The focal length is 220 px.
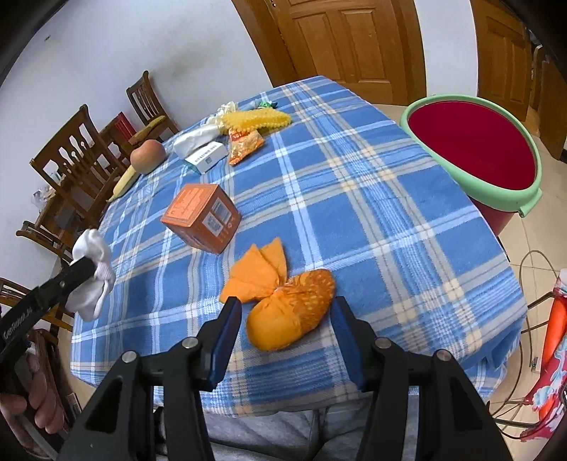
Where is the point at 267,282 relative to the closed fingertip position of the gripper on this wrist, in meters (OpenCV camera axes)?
(-0.011, -0.015, 0.004)

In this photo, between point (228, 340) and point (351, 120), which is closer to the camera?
point (228, 340)

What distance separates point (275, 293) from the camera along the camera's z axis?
12.3 centimetres

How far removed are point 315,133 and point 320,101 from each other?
0.112 meters

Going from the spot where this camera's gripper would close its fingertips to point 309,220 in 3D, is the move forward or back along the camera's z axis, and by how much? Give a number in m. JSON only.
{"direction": "forward", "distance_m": 0.041}

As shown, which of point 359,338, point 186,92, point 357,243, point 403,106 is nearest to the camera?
point 359,338

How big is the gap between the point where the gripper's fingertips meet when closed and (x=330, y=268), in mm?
40

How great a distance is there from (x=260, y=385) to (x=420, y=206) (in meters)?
0.170

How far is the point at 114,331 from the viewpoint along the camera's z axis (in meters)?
0.181

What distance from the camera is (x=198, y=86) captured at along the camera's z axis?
1255 millimetres

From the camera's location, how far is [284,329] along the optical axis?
10.9cm

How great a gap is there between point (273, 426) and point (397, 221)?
25.3 cm

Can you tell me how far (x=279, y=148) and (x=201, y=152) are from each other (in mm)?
116

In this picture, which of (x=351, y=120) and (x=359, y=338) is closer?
(x=359, y=338)

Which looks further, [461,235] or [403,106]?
[403,106]

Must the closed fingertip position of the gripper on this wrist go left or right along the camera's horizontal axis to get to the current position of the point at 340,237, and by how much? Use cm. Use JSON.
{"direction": "right", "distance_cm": 3.9}

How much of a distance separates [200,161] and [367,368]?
285 mm

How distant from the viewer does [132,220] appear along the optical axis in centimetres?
29.2

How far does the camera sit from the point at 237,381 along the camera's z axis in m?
0.120

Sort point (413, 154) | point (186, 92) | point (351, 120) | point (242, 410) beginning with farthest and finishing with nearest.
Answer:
point (186, 92)
point (351, 120)
point (413, 154)
point (242, 410)

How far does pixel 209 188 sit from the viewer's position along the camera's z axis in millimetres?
166

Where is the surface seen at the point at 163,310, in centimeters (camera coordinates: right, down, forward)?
(-11.0, 5.8, 17.2)

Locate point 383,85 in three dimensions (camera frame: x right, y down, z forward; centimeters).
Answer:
(68.0, -109.6, 106.8)

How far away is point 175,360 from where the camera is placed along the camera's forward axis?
63 millimetres

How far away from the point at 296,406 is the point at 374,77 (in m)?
1.676

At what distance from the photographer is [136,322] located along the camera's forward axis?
0.176 meters

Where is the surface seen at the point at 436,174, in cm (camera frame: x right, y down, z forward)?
(13.7, -6.5, 15.2)
